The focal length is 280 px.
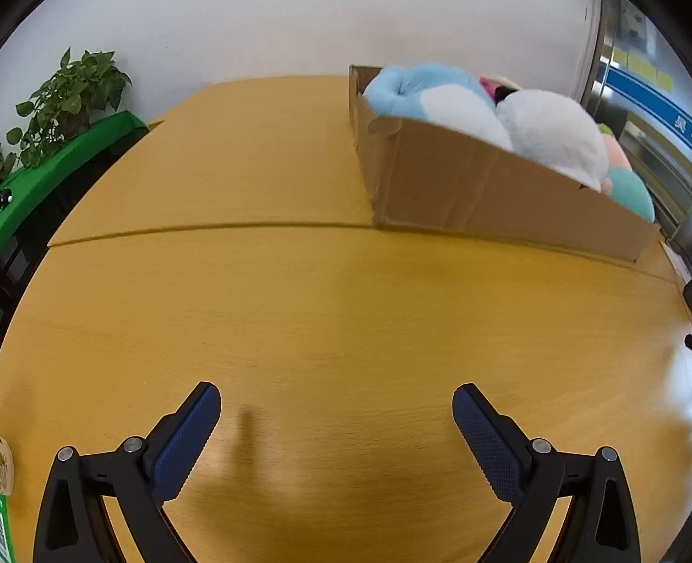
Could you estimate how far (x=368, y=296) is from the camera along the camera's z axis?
0.580 ft

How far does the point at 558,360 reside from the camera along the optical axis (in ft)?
0.507

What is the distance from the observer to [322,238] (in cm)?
20.7

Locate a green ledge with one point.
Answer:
(43, 179)

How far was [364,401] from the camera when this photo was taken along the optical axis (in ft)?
0.440

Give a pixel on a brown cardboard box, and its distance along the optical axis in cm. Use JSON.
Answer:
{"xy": [491, 202], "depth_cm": 18.8}

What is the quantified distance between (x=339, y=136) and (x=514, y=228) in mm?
247

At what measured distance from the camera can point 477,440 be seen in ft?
0.269

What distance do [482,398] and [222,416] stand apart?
0.398ft

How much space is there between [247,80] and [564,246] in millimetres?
906

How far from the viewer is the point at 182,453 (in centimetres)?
6.6

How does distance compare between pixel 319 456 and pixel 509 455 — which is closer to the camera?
pixel 509 455

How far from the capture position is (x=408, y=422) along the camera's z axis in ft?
0.419

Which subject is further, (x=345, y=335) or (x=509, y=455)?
(x=345, y=335)

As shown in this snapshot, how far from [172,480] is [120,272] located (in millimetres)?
189

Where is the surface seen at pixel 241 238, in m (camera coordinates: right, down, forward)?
(-0.079, -0.033, 0.202)

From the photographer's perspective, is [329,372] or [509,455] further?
[329,372]

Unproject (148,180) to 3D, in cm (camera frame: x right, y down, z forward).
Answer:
(-23.4, -12.6, 26.2)

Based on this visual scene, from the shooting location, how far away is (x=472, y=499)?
0.329 ft
